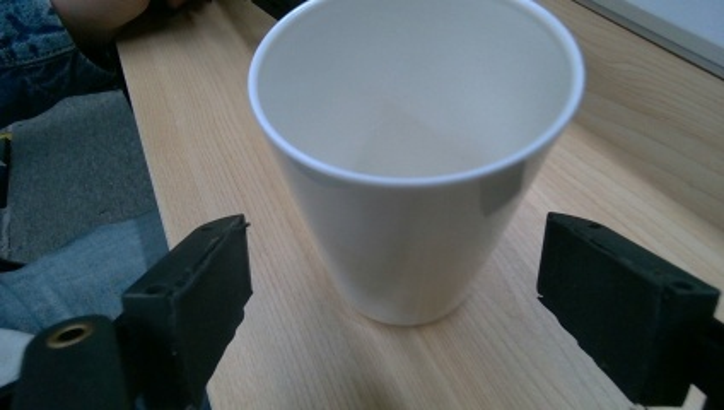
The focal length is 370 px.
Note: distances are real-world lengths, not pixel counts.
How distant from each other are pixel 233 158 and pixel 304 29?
12.3 cm

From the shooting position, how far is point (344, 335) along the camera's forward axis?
151 mm

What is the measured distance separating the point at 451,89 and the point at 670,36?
0.661 feet

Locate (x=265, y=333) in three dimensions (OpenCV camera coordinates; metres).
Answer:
(-0.040, 0.054, 0.153)

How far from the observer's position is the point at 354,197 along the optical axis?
7.4 centimetres

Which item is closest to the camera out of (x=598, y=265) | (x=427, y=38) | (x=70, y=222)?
(x=598, y=265)

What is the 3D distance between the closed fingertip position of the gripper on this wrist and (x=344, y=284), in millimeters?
35

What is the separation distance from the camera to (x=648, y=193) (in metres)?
0.177

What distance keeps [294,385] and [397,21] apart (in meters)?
0.133

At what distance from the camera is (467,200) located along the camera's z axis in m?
0.075

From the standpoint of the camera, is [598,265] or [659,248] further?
[659,248]

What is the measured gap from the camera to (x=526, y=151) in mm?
68

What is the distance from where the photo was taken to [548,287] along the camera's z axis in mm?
91

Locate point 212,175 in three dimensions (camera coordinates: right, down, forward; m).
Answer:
(-0.081, -0.016, 0.202)

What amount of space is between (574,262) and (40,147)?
4.750ft

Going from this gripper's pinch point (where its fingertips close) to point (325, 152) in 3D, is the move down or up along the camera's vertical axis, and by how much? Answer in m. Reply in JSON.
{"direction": "up", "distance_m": 0.023}

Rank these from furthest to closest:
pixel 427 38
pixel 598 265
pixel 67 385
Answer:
1. pixel 427 38
2. pixel 598 265
3. pixel 67 385

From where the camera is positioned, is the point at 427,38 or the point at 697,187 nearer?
the point at 427,38

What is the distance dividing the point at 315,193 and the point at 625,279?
63mm

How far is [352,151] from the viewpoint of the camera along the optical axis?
0.420 feet

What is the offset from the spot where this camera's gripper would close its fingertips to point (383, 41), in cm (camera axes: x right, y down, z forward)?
(-0.2, -5.6, 0.0)

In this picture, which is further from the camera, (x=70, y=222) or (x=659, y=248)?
(x=70, y=222)

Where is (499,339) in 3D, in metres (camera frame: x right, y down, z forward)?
(0.055, 0.053, 0.146)

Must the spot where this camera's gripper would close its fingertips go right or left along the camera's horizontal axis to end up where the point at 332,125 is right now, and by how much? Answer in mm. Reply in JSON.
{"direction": "left", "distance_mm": 18}

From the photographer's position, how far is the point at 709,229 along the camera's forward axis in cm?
16.5

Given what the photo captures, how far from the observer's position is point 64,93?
0.945 ft

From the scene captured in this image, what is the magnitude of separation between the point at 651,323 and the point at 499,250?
10.2 centimetres
